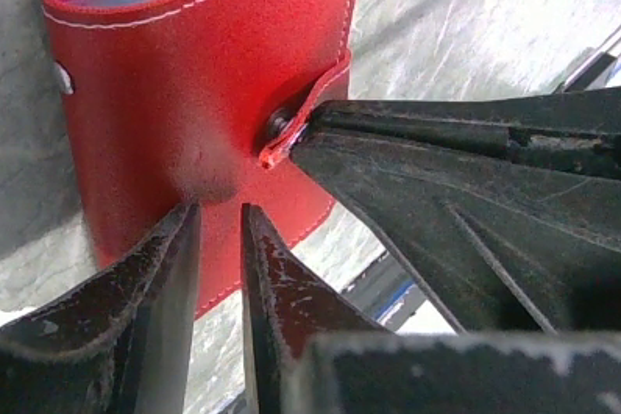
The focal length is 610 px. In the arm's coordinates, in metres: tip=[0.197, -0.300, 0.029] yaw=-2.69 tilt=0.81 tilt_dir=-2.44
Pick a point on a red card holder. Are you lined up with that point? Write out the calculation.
Red card holder: pixel (197, 83)
Spot straight below the gripper: (224, 201)
Offset right in the picture ≈ -0.007 m
Offset up in the picture ≈ 0.040 m
Picture right, in the arm's axes = (cos(yaw), sin(yaw)) = (cos(-2.69), sin(-2.69)) = (-0.900, -0.436)
Picture up, in the arm's axes = (-sin(yaw), cos(yaw)) = (0.436, -0.900)
Move = offset right × picture right + offset up × picture up = -0.007 × (-0.900, -0.436) + 0.040 × (0.436, -0.900) = (0.024, -0.033) m
Goal = tip + move = (0.197, -0.300) + (0.024, -0.033) = (0.221, -0.333) m
Distance to move = √(0.024² + (-0.033)²) = 0.041 m
Lined up (within 0.02 m)? 0.041 ≥ 0.02, so no
